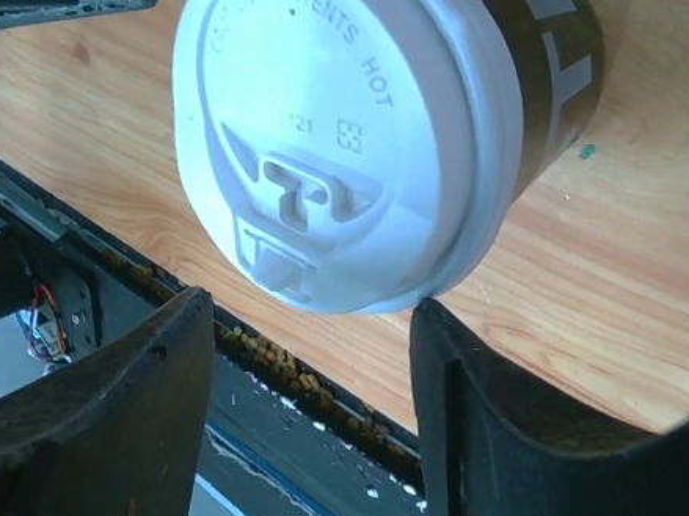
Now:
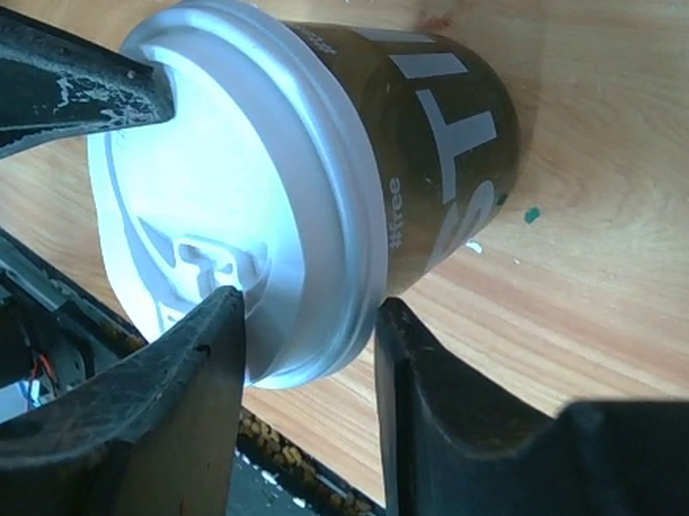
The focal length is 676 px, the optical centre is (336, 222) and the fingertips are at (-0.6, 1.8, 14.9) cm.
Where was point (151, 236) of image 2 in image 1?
[234, 145]
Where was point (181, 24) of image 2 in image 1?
out of view
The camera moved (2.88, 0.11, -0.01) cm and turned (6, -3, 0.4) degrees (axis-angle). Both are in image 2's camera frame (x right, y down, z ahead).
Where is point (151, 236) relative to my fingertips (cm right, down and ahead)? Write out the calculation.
In image 1: (234, 145)
Lens distortion: small
Without the rotation = (234, 145) rotated by (-6, 3, -0.4) degrees = (270, 217)
Parallax in x = 270 − 151 = 119 px
Pixels from centre = 270 − 336 = -66 px
Depth = (focal length × move right − pixels from centre × move ahead) / parallax = (676 × 2.88 − (-66) × (-0.01)) / 119 = (1946.88 − 0.66) / 119 = 1946.22 / 119 = 16.4 cm
Right of the camera = (x − centre x) × depth / focal length = (151 − 336) × 16.4 / 676 = -4.5 cm
Down from the camera = (y − centre y) × depth / focal length = (236 − 222) × 16.4 / 676 = 0.3 cm
From the fingertips = (right, down, depth) − fingertips = (-4.5, 0.3, 16.4) − (-0.6, 1.8, 14.9) = (-3.9, -1.5, 1.5) cm
If I closed now, would that point be between the fingertips? no
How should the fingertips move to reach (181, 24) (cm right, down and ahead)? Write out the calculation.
In image 1: out of view, so can't triangulate
Estimated depth ≈ 13.7 cm
Right of the camera = (x − centre x) × depth / focal length = (181 − 336) × 13.7 / 676 = -3.1 cm
Down from the camera = (y − centre y) × depth / focal length = (24 − 222) × 13.7 / 676 = -4.0 cm
From the fingertips = (right, down, depth) − fingertips = (-3.1, -4.0, 13.7) − (-0.6, 1.8, 14.9) = (-2.5, -5.8, -1.2) cm
If I closed now, would that point be between the fingertips? no
